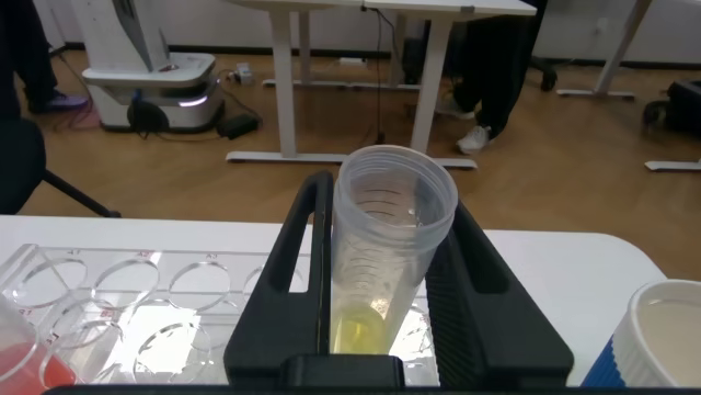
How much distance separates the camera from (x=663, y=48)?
2917 millimetres

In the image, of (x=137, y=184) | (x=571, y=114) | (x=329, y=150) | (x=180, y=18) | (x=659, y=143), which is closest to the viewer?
(x=137, y=184)

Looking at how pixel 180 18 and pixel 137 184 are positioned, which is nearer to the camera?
pixel 137 184

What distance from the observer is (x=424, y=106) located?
1471 mm

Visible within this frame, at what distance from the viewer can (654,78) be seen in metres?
2.757

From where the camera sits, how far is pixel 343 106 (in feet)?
7.125

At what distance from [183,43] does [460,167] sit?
249.1 cm

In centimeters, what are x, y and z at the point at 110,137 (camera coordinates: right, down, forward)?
(-120.7, -32.2, 179.4)

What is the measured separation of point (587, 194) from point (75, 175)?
2256 mm

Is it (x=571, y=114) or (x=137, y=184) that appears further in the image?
(x=571, y=114)

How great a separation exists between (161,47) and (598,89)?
8.956 feet

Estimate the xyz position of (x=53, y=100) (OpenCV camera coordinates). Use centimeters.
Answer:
(-167.4, -57.2, 200.1)

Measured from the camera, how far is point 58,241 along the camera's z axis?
0.957 ft

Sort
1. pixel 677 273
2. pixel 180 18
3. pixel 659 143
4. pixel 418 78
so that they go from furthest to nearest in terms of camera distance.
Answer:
pixel 180 18 → pixel 418 78 → pixel 659 143 → pixel 677 273

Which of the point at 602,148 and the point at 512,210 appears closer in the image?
the point at 512,210

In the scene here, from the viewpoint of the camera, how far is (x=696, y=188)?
5.337 feet

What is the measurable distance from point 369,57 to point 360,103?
91.6 cm

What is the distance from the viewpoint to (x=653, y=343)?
14.1 cm

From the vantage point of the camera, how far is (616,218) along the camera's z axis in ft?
4.710

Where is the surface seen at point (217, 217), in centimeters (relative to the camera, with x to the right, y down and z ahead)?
(-49.7, 6.4, 136.1)

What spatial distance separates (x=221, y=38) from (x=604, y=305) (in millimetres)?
3200

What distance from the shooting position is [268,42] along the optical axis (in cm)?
291.0

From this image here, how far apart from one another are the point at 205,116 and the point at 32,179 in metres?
1.084
